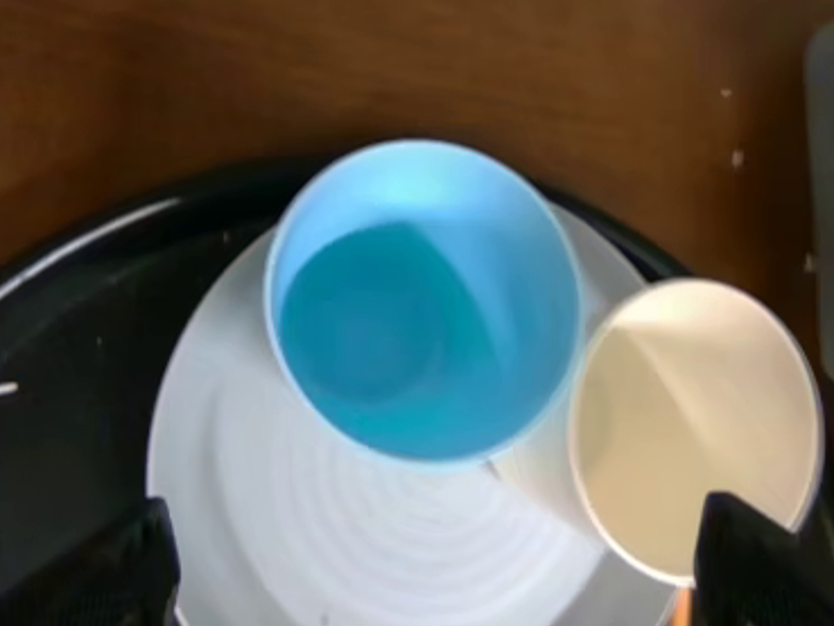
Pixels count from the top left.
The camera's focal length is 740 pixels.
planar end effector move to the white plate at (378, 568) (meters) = 0.021 left, 0.122 down
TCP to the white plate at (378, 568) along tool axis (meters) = 0.104
